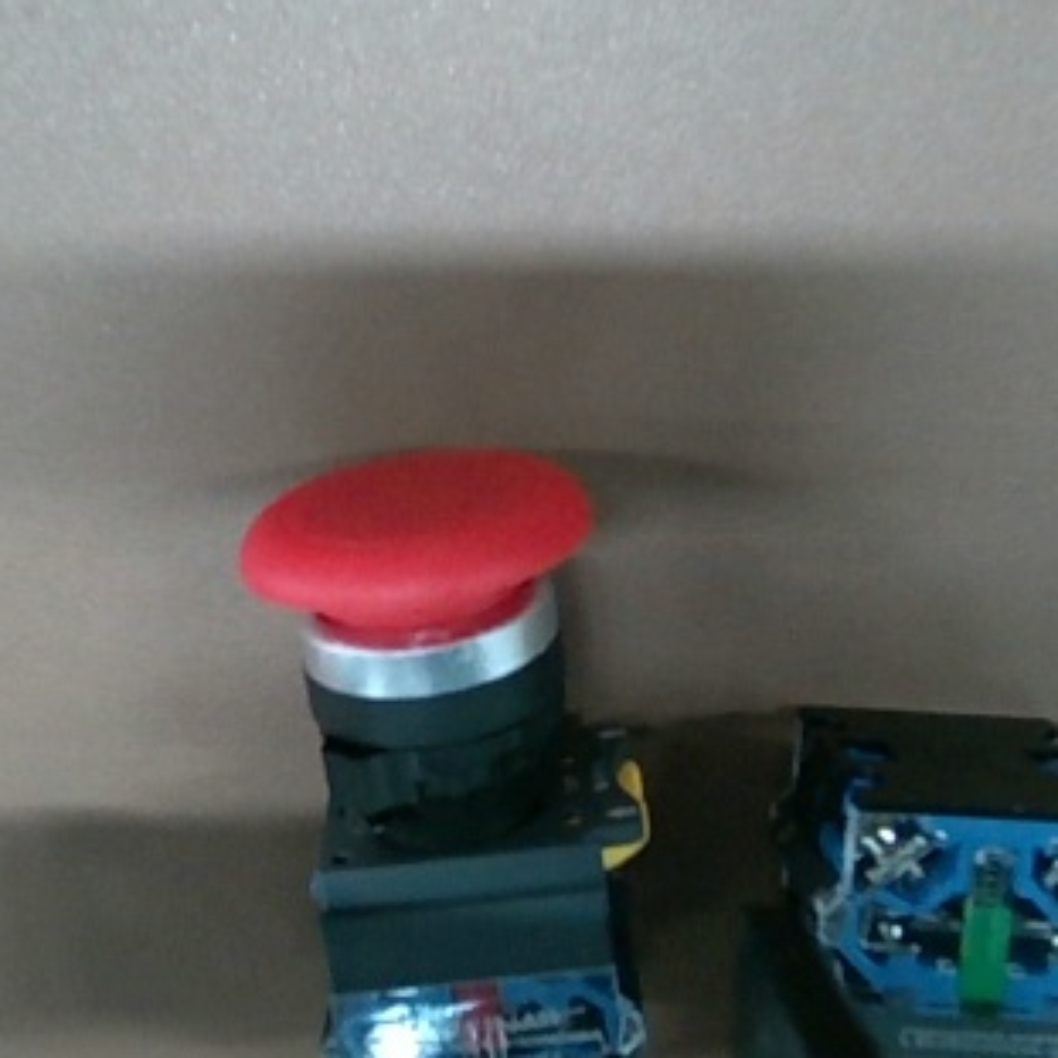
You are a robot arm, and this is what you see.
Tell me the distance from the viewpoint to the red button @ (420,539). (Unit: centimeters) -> 13.7 centimeters.
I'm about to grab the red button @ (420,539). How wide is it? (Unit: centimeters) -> 3.6 centimeters.
